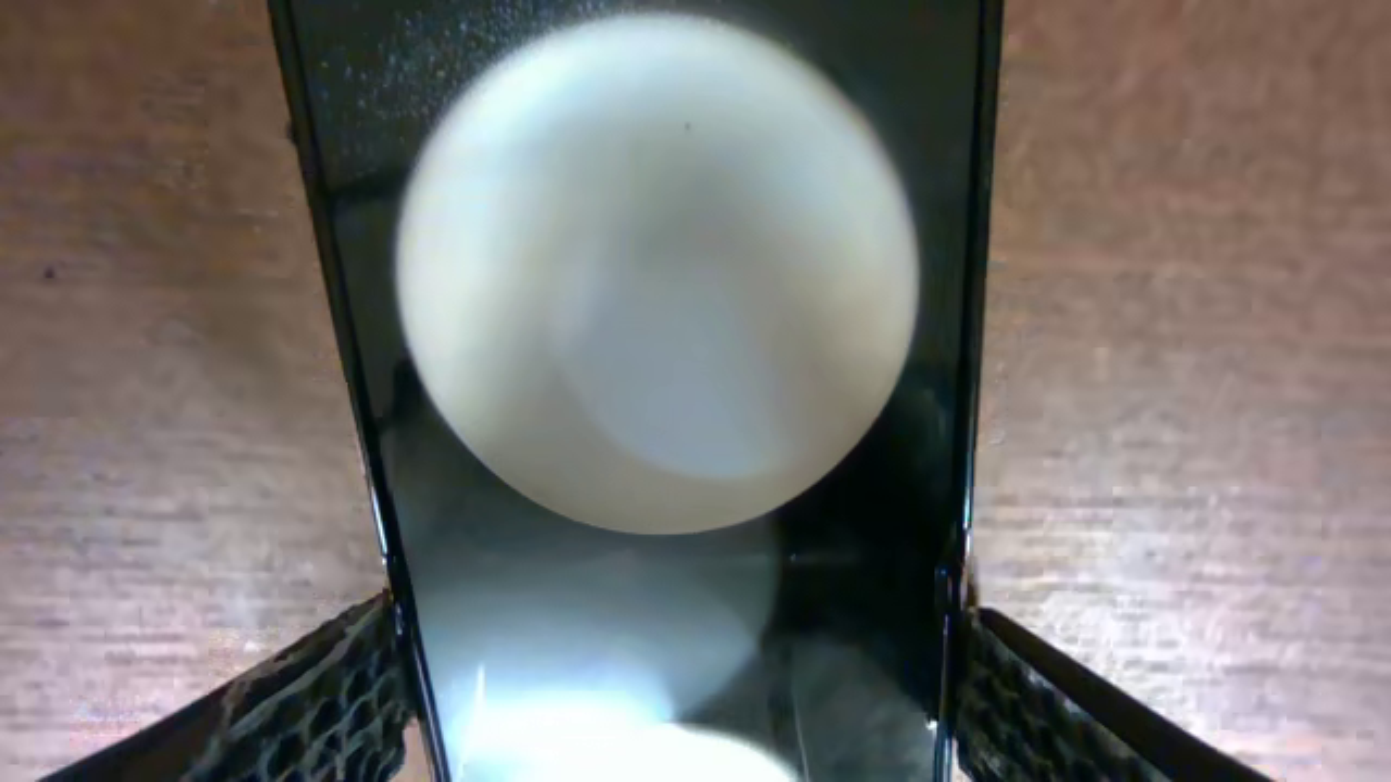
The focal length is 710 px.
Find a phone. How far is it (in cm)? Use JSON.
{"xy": [755, 637], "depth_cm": 9.3}
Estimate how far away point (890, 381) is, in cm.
8.4
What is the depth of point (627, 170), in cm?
7.6
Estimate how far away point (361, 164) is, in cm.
7.9
